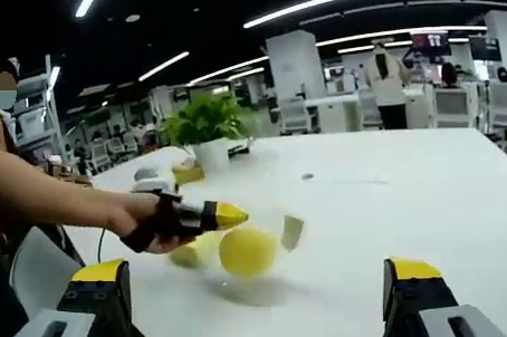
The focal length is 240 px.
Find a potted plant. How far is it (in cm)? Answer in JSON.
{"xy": [210, 119], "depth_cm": 91.0}
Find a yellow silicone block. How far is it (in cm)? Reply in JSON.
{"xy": [247, 248], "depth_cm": 31.0}
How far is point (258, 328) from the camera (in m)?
0.243
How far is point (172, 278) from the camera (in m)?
0.368
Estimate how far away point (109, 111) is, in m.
4.940
